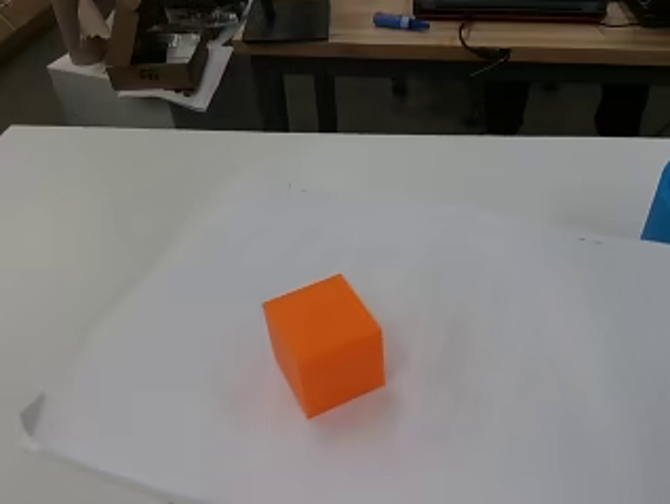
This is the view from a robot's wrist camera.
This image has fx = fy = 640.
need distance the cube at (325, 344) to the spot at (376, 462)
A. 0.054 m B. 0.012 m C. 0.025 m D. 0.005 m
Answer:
A
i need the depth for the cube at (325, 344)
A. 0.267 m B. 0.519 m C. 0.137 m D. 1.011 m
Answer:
A
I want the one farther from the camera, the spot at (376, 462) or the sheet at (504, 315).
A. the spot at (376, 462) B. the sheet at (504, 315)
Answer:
B
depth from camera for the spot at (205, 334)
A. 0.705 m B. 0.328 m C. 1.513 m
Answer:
B
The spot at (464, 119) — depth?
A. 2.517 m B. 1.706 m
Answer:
A
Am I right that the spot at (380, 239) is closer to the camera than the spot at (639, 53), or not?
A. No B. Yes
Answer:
B
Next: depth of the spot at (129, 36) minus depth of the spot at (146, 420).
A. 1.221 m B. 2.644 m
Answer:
A
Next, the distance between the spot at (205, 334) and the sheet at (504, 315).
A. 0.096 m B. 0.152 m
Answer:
B
